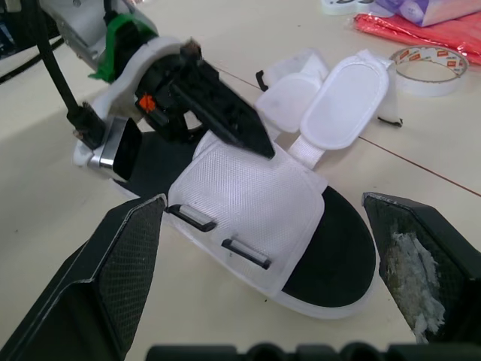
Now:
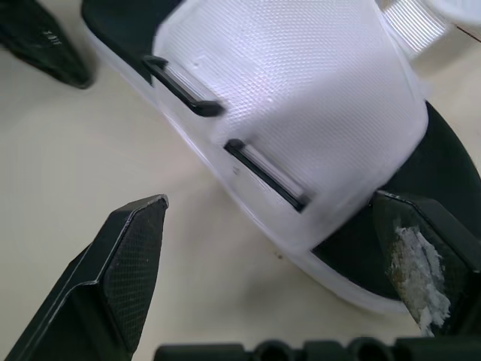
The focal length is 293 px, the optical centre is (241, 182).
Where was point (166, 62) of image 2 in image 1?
[180, 206]
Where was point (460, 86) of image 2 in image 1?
[347, 171]
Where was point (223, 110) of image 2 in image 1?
[216, 224]
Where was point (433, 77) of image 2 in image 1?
[331, 169]
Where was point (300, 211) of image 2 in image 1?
[266, 269]
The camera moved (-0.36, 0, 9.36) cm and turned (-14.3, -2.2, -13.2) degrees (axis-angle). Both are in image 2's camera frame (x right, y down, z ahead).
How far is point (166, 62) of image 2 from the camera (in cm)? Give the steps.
Match in image 1: (180, 206)
Lens distortion: small
Without the rotation = (180, 206) rotated by (14.3, 2.2, 13.2) degrees = (195, 120)
Parallax in y = 120 - 62 = 58 px
Pixels from centre = 120 - 182 = -62 px
Depth = (focal length * move down - pixels from centre * move ahead) / parallax = (293 * 0 - (-62) * 9.36) / 58 = (0 - (-580.32)) / 58 = 580.32 / 58 = 10.0 cm
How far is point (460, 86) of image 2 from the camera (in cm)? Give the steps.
Match in image 1: (347, 171)
Lens distortion: small
Without the rotation = (347, 171) rotated by (14.3, 2.2, 13.2) degrees = (372, 123)
Parallax in x = 372 - 460 = -88 px
Pixels from centre = 372 - 241 = 131 px
Depth = (focal length * move right - pixels from centre * move ahead) / parallax = (293 * (-0.36) - 131 * 9.36) / (-88) = (-105.48 - 1226.16) / (-88) = -1331.64 / (-88) = 15.1 cm
